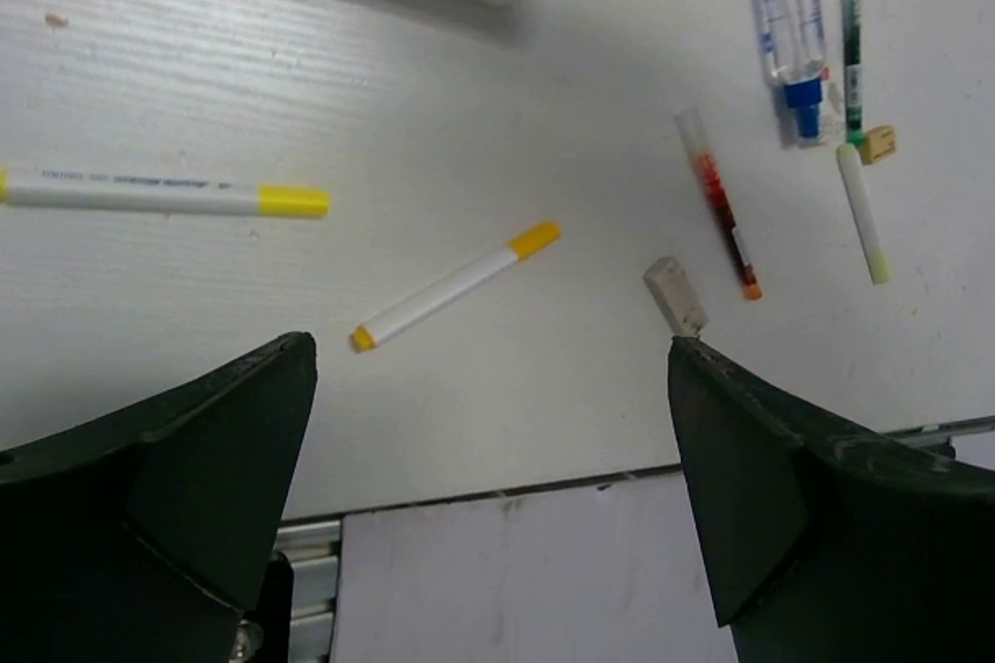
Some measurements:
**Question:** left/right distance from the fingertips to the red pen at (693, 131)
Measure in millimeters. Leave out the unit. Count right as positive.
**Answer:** +116

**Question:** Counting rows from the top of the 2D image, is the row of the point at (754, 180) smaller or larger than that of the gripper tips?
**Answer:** smaller

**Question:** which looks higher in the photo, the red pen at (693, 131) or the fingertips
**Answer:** the red pen at (693, 131)

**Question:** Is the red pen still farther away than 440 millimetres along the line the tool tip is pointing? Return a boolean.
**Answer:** false

